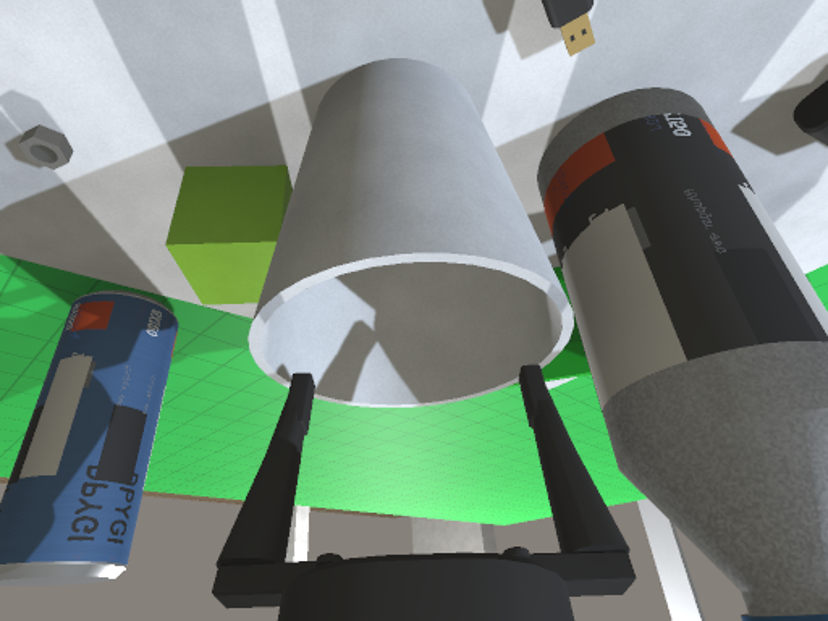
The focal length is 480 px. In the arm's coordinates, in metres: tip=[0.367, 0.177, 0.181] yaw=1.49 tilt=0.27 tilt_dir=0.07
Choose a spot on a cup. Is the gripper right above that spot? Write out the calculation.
Cup: pixel (400, 204)
Spot straight below the gripper: (400, 162)
Error right in the picture ≈ -0.002 m
Error up in the picture ≈ 0.051 m, after correcting for the viewing angle (in raw pixels, the point is below the landing spot)
Picture right, in the arm's axes = (cos(yaw), sin(yaw)) = (cos(1.49), sin(1.49)) = (0.081, 0.997)
Picture up, in the arm's axes = (-sin(yaw), cos(yaw)) = (-0.997, 0.081)
Move = error right × picture right + error up × picture up = -0.002 × (0.081, 0.997) + 0.051 × (-0.997, 0.081) = (-0.051, 0.002) m
New position = tip + move = (0.367, 0.177) + (-0.051, 0.002) = (0.316, 0.179) m
Length of the move = √((-0.051)² + 0.002²) = 0.051 m
Lined up (within 0.02 m)? 0.051 ≥ 0.02, so no
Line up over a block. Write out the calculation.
Block: pixel (228, 228)
Spot straight below the gripper: (400, 162)
Error right in the picture ≈ -0.063 m
Error up in the picture ≈ 0.000 m
Picture right, in the arm's axes = (cos(yaw), sin(yaw)) = (cos(1.49), sin(1.49)) = (0.081, 0.997)
Picture up, in the arm's axes = (-sin(yaw), cos(yaw)) = (-0.997, 0.081)
Move = error right × picture right + error up × picture up = -0.063 × (0.081, 0.997) + 0.000 × (-0.997, 0.081) = (-0.005, -0.063) m
New position = tip + move = (0.367, 0.177) + (-0.005, -0.063) = (0.362, 0.114) m
Length of the move = √((-0.005)² + (-0.063)²) = 0.063 m
Lined up before moving (within 0.02 m)? 0.063 ≥ 0.02, so no
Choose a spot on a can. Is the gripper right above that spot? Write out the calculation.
Can: pixel (88, 443)
Spot straight below the gripper: (400, 162)
Error right in the picture ≈ -0.145 m
Error up in the picture ≈ -0.077 m
Picture right, in the arm's axes = (cos(yaw), sin(yaw)) = (cos(1.49), sin(1.49)) = (0.081, 0.997)
Picture up, in the arm's axes = (-sin(yaw), cos(yaw)) = (-0.997, 0.081)
Move = error right × picture right + error up × picture up = -0.145 × (0.081, 0.997) + (-0.077) × (-0.997, 0.081) = (0.065, -0.151) m
New position = tip + move = (0.367, 0.177) + (0.065, -0.151) = (0.432, 0.026) m
Length of the move = √(0.065² + (-0.151)²) = 0.164 m
Lined up (within 0.02 m)? 0.164 ≥ 0.02, so no
